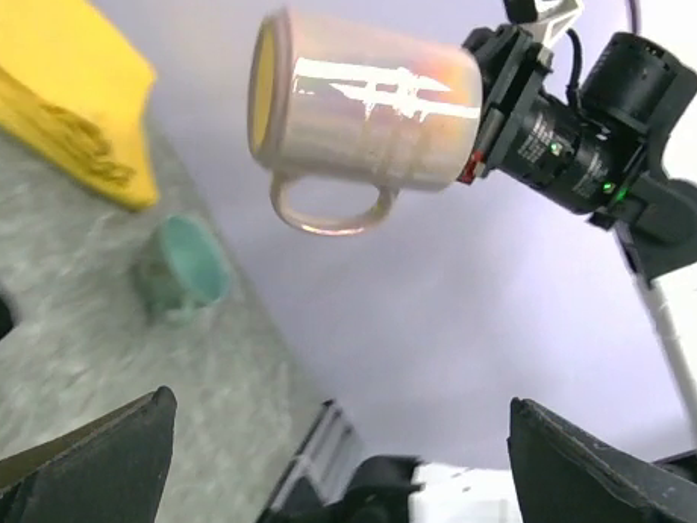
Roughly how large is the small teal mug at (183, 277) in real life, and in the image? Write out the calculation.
Physical size ≈ 7.9 cm
Edge pixels: (152, 234), (204, 307)
Size in pixels = √((204 - 152)² + (307 - 234)²) = 90 px
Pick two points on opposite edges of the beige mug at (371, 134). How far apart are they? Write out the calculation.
Physical size ≈ 12.8 cm
Edge pixels: (248, 110), (468, 154)
Size in pixels = √((468 - 248)² + (154 - 110)²) = 224 px
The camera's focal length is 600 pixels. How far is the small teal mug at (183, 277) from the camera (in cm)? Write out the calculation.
Depth = focal length × physical size / size in pixels = 600 × 7.9 / 90 = 52.7 cm
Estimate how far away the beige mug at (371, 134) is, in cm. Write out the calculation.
Depth = focal length × physical size / size in pixels = 600 × 12.8 / 224 = 34.3 cm
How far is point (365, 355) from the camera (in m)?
0.830
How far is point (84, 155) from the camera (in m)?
0.537
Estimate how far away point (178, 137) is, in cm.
77.9
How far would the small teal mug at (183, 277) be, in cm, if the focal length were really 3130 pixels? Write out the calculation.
Depth = focal length × physical size / size in pixels = 3130 × 7.9 / 90 = 274.7 cm
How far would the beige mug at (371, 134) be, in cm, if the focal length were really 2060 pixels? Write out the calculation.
Depth = focal length × physical size / size in pixels = 2060 × 12.8 / 224 = 117.7 cm
